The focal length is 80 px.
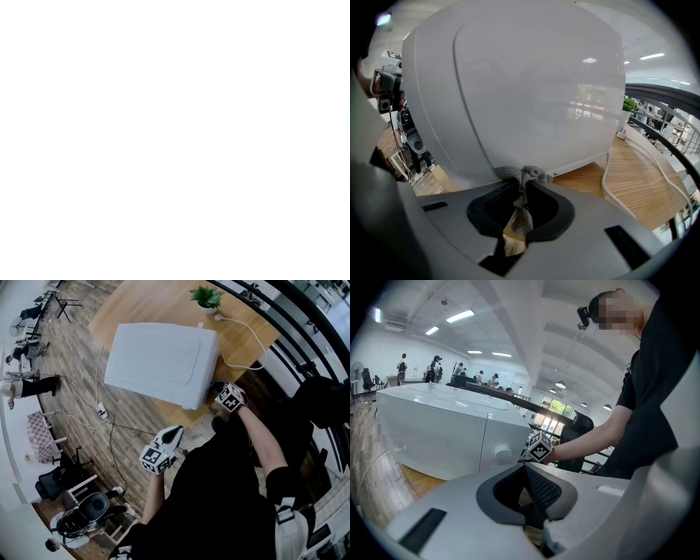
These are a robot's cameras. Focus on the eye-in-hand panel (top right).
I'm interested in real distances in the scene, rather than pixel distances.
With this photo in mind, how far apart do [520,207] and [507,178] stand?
1.82 inches

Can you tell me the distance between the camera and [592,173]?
0.440 feet

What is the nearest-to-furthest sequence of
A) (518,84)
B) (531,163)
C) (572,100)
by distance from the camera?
1. (518,84)
2. (572,100)
3. (531,163)

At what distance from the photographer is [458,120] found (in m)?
0.060

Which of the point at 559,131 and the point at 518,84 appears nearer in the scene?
the point at 518,84

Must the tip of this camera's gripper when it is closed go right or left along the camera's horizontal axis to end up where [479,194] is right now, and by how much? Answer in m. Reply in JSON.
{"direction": "left", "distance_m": 0.035}

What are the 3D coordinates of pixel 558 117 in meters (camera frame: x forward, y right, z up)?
(0.091, 0.040, 0.024)

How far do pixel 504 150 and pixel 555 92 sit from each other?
86mm

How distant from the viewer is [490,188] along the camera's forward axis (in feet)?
0.244

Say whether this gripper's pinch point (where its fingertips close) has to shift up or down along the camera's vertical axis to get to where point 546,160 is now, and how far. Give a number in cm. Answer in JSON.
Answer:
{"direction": "up", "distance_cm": 2.2}

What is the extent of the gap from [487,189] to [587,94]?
155 millimetres

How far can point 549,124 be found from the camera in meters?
0.094

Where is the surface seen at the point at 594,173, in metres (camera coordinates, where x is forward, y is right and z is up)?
(0.132, 0.144, -0.072)

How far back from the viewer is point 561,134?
0.100 m

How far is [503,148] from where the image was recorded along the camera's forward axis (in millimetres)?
96

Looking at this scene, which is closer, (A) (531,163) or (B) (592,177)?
(A) (531,163)

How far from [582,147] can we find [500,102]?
0.373ft

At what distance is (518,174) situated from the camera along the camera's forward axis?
0.100 meters

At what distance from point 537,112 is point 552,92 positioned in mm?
23

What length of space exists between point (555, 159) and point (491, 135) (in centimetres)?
9.2

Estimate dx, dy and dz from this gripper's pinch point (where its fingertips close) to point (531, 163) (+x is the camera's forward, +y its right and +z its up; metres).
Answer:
(0.000, 0.016, 0.020)

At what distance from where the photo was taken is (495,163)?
101 mm

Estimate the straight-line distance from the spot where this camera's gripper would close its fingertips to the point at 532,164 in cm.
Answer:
2.5

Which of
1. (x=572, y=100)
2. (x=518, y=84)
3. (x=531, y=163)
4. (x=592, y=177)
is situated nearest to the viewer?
(x=518, y=84)

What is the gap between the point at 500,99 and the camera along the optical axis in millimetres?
60

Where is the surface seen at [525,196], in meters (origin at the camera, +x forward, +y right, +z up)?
(0.097, 0.001, -0.077)

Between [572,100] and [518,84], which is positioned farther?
[572,100]
